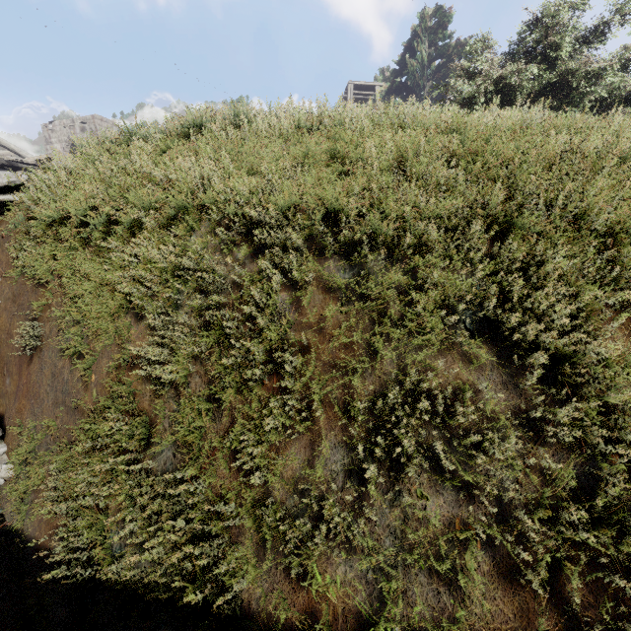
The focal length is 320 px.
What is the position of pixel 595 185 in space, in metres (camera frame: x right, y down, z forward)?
(1.52, -0.70, 1.71)

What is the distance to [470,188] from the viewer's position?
6.18ft

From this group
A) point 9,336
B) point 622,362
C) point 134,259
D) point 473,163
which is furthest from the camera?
point 9,336

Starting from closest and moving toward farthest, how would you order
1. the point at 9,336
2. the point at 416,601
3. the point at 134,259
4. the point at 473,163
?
the point at 416,601, the point at 473,163, the point at 134,259, the point at 9,336

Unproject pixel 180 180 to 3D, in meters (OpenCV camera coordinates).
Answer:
(-0.97, -0.97, 2.27)

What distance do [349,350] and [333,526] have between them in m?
0.90

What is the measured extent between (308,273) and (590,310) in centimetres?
148

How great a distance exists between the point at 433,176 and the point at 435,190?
140 millimetres

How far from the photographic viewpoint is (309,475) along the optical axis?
5.49 ft

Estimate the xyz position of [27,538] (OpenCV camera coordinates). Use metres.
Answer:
(-2.27, 1.76, 2.48)

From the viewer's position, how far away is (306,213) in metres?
2.22

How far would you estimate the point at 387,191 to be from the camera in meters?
2.00

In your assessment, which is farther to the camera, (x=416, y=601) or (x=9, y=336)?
(x=9, y=336)

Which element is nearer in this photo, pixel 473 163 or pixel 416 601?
pixel 416 601

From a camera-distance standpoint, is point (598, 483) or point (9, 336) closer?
point (598, 483)

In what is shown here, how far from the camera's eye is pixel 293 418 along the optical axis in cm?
183

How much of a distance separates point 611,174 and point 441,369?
1509mm

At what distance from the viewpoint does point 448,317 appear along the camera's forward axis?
173 centimetres

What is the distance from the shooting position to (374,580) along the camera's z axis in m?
1.44

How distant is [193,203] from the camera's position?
2275mm

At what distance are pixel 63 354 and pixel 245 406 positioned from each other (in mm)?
1764

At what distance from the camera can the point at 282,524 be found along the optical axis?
59.6 inches

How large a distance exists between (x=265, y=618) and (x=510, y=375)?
166cm
